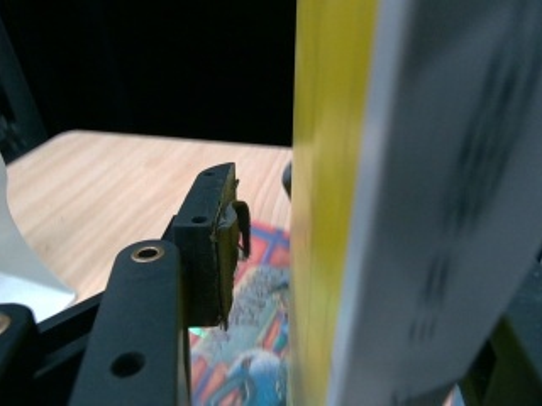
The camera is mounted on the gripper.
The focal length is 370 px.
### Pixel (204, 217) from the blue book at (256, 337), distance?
Around 131 mm

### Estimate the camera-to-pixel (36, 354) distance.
Around 64 mm

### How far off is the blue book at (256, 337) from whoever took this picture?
Around 198 mm

